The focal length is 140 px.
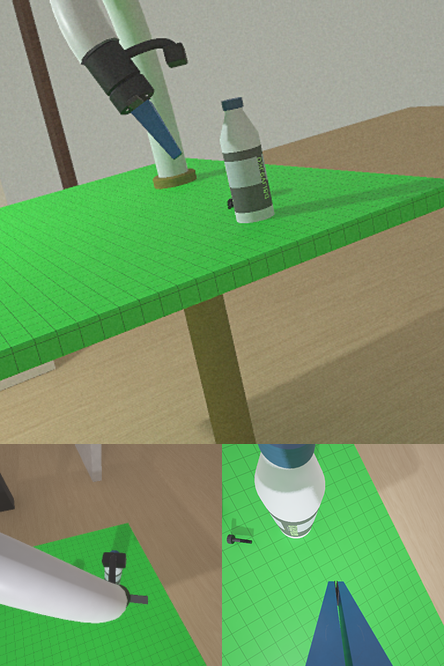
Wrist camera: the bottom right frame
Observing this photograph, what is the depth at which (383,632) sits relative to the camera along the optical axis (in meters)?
0.259

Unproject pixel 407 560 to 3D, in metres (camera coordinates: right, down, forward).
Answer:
(0.142, 0.011, 0.276)

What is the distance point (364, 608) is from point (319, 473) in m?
0.228

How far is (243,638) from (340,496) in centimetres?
28.2

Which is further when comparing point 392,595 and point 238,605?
point 392,595

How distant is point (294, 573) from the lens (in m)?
0.224

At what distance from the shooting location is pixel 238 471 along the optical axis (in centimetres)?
20.7

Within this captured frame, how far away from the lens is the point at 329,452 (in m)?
0.244

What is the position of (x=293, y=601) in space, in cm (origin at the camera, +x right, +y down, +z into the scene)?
(-6.6, 7.6, 22.2)

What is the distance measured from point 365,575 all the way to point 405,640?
146 mm

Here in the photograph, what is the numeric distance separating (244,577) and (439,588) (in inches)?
55.54

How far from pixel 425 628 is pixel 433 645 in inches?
1.47

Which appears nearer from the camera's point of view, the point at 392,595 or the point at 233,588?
the point at 233,588

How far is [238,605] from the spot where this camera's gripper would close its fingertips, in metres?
0.175

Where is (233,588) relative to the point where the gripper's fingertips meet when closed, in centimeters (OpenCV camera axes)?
(-15.6, 2.3, 7.9)

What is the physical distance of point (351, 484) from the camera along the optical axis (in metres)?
0.253

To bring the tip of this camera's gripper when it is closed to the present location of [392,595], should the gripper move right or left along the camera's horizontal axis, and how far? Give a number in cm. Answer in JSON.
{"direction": "right", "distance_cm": 10.8}

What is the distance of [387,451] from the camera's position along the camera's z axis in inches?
43.49

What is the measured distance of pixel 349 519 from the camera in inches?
9.83

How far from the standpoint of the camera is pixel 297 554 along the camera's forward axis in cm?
22.6

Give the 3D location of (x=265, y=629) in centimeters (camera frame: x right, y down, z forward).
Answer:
(-10.7, 11.8, 21.1)

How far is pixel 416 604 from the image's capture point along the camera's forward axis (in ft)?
0.910

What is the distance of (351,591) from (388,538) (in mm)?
122
